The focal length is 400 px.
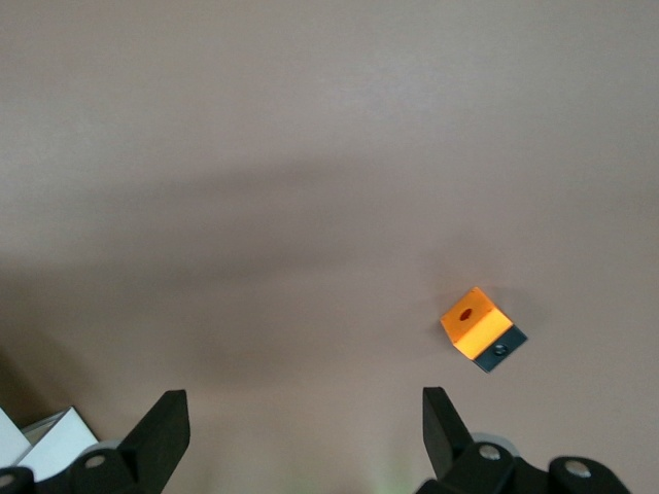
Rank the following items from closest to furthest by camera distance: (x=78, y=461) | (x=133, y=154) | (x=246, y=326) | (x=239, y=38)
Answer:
(x=78, y=461) → (x=239, y=38) → (x=133, y=154) → (x=246, y=326)

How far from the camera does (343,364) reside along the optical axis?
0.606m

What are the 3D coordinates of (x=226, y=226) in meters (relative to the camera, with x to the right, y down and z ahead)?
(-0.145, -0.030, 0.544)

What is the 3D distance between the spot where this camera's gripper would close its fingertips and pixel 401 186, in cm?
40.3

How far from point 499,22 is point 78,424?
82.4 cm

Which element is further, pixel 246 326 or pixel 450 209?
pixel 246 326

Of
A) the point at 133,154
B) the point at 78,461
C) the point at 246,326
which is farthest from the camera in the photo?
the point at 246,326

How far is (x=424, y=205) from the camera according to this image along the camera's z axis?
53.4cm

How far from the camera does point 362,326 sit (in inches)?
23.10

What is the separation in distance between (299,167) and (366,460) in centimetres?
49.0

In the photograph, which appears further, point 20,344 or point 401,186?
point 20,344

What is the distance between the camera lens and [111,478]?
0.097 meters

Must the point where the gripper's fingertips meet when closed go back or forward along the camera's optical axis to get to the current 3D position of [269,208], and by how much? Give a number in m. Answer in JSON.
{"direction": "forward", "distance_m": 0.373}

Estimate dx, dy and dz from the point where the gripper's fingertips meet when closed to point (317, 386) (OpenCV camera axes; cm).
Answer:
(-1.1, 15.4, 45.3)

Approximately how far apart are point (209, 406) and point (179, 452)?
20.82 inches

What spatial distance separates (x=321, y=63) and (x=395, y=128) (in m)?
0.121

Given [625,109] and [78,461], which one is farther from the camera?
[625,109]

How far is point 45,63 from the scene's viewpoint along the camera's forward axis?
1.597 ft

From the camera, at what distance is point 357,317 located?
1.911 ft

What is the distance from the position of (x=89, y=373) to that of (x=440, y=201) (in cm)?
58.7

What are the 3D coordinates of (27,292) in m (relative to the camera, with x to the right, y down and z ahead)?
(-0.444, 0.064, 0.574)

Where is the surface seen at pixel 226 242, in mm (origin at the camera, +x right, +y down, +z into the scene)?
(-146, -9, 551)

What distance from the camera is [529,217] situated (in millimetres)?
537

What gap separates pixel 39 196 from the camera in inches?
21.03

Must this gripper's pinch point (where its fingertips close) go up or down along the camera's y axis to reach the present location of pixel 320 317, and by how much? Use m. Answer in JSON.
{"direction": "down", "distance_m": 0.041}

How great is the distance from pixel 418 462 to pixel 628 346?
1.225 feet

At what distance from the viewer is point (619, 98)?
0.492m
